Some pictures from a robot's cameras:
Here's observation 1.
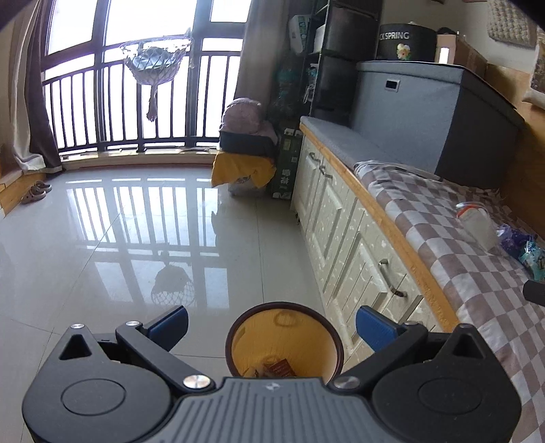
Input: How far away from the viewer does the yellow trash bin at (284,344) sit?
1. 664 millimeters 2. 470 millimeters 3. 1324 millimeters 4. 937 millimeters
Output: 1.
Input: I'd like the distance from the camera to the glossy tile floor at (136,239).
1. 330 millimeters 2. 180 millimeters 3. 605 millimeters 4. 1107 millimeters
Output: 4.
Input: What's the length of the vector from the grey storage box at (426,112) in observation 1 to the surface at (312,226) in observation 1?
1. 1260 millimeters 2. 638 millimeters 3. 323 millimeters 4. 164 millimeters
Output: 2.
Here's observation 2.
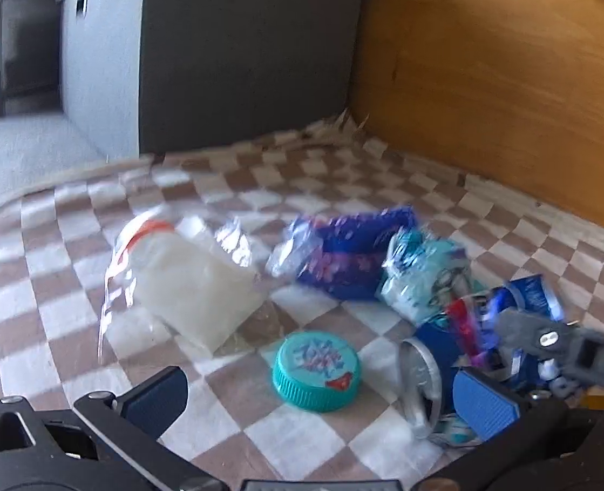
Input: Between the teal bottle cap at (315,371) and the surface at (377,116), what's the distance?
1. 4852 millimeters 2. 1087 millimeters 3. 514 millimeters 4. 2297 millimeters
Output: 3.
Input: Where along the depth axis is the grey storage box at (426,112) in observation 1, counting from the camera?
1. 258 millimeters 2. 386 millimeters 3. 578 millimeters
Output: 3.
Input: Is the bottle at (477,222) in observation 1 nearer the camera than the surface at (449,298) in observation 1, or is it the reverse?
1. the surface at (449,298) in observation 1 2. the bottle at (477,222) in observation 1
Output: 1.
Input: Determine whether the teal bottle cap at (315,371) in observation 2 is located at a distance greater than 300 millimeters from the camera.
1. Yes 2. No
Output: 2.
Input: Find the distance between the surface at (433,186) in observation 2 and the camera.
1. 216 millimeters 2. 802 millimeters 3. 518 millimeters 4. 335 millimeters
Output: 3.
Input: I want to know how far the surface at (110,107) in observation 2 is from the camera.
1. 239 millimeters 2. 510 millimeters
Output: 2.
